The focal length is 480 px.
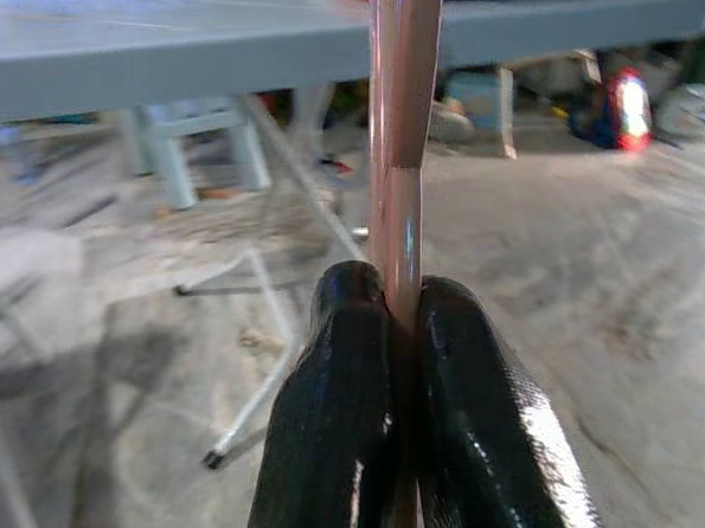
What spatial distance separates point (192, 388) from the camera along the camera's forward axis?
1.04 meters

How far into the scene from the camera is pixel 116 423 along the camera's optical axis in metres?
0.98

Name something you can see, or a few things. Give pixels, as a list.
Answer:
- hanger (399, 150)

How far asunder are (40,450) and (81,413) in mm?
88

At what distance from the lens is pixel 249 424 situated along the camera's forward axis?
0.97m

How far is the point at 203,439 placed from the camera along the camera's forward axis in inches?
37.52

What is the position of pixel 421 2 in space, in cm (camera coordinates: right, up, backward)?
(1.1, 4.1, -7.5)

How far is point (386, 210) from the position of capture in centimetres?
8.6

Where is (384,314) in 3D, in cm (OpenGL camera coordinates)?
(0.5, -0.8, -7.6)

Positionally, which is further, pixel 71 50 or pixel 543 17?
pixel 543 17

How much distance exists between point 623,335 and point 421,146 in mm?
1240

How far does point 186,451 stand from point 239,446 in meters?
0.10

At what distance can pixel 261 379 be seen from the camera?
41.73 inches

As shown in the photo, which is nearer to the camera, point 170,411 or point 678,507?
point 678,507

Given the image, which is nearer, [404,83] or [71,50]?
[404,83]

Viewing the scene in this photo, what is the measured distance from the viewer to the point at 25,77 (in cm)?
33.5

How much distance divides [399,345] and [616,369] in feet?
3.77

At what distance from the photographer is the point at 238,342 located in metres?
1.15
